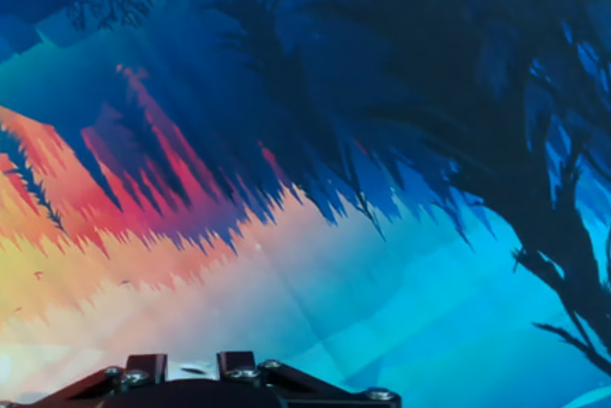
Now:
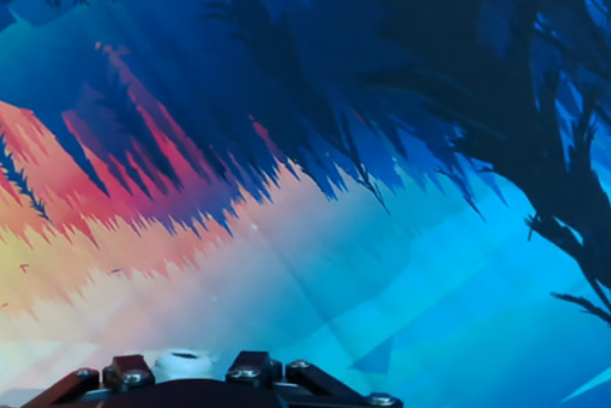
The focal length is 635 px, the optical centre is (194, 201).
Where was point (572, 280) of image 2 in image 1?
[552, 311]
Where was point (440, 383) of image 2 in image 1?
[425, 401]
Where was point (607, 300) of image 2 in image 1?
[584, 331]
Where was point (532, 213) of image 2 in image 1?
[518, 247]
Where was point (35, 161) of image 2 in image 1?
[54, 174]
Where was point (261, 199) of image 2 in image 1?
[266, 221]
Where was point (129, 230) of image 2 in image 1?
[139, 244]
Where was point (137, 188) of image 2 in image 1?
[149, 204]
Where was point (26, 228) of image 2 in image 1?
[42, 237]
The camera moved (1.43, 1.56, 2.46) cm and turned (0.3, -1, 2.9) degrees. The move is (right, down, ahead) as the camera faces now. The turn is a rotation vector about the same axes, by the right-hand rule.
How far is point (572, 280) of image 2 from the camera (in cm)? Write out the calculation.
Match in image 1: (552, 311)
Lens distortion: small
Corrected for the turn = (552, 311) rotated by (-0.3, 1, -2.9) degrees = (572, 297)
Shift in y = 297 − 280 = 17 px
Pixels from centre = 297 − 201 = 96 px
Depth = (focal length × move down − pixels from centre × move ahead) ÷ shift = (635 × 1.56 − 96 × 2.46) ÷ 17 = (990.6 − 236.16) ÷ 17 = 754.44 ÷ 17 = 44.4 cm
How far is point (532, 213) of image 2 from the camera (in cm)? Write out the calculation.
Match in image 1: (518, 247)
Lens distortion: small
Corrected for the turn = (518, 247) rotated by (-0.3, 1, -2.9) degrees = (534, 234)
Shift in y = 234 − 213 = 21 px
Pixels from centre = 234 − 201 = 33 px
Depth = (focal length × move down − pixels from centre × move ahead) ÷ shift = (635 × 1.56 − 33 × 2.46) ÷ 21 = (990.6 − 81.18) ÷ 21 = 909.42 ÷ 21 = 43.3 cm
